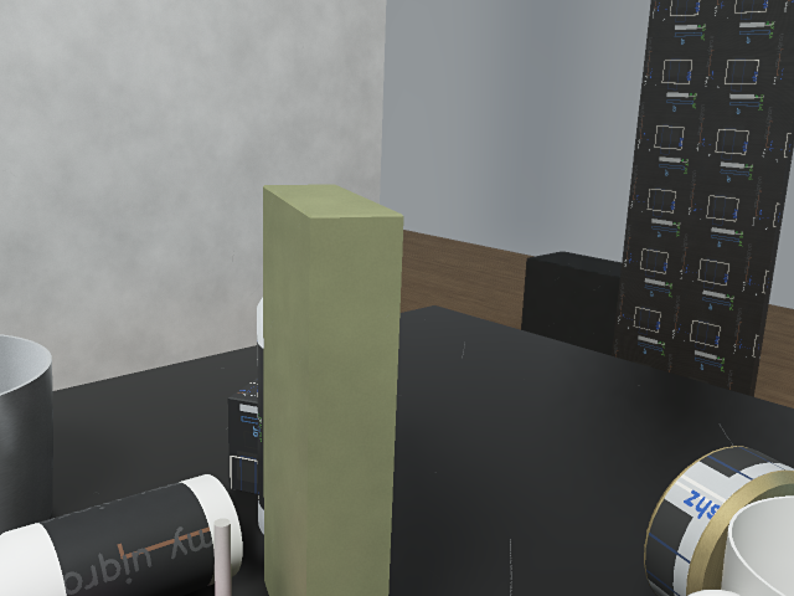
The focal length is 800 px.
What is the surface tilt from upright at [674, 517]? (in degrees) 27 deg
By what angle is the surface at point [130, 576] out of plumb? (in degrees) 12 deg
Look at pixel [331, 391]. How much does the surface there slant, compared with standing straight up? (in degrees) 0 deg
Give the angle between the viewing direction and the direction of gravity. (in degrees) 76 deg
